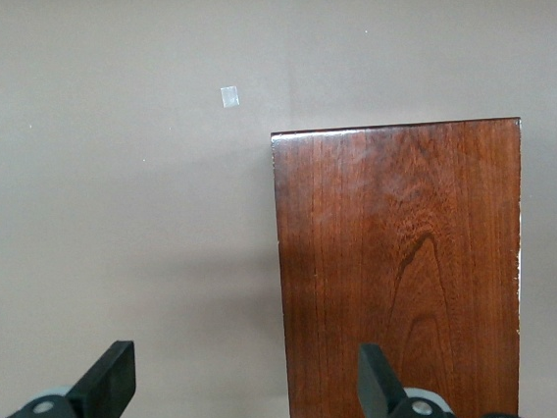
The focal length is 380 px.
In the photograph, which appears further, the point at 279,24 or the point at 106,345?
the point at 106,345

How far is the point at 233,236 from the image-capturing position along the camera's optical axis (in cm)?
60.7

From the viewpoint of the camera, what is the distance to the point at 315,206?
393 mm

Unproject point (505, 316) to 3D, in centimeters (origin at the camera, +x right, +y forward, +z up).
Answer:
(24.6, 41.3, -11.6)

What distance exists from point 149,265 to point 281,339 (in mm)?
249

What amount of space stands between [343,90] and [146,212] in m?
0.362

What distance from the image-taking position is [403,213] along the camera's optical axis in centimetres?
39.6

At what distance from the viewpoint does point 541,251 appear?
0.623m

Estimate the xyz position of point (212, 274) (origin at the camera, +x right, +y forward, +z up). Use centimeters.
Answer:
(-10.7, 61.3, -10.5)

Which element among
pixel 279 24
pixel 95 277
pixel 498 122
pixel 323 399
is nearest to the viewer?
pixel 498 122

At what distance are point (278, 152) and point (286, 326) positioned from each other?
184mm

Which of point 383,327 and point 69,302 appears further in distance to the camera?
point 69,302

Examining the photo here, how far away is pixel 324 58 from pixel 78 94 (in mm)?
381

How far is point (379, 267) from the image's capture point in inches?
15.84

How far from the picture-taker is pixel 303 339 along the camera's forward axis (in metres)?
0.409

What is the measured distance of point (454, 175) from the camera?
393 millimetres

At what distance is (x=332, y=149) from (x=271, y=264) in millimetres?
280

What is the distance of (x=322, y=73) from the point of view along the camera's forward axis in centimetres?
58.1

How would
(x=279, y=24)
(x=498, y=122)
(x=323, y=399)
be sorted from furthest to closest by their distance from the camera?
(x=279, y=24)
(x=323, y=399)
(x=498, y=122)

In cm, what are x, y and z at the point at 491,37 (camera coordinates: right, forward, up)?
(32.6, 58.1, 26.1)

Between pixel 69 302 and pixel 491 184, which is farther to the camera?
pixel 69 302

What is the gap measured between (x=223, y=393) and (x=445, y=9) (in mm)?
709

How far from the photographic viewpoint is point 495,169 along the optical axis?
394 mm
